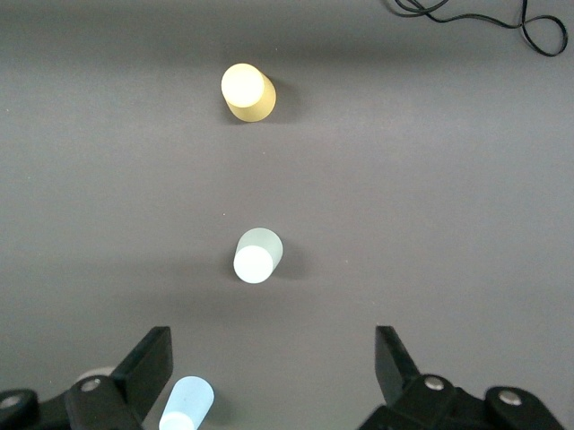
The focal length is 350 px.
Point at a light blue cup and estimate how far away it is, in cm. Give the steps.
Position in the image: (186, 405)
Opposite edges: (168, 399), (206, 414)
Size in the image = √((206 − 168)² + (414 − 399)²) = 41 px
Actual size ≈ 6.9 cm
Depth = focal length × actual size / size in the image = 350 × 6.9 / 41 = 58.9 cm
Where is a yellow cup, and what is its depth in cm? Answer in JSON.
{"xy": [247, 90], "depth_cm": 45.6}
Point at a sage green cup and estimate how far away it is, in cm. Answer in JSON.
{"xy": [258, 254], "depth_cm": 48.3}
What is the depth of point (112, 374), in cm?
11.4
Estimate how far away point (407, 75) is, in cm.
52.6
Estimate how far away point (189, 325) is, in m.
0.605
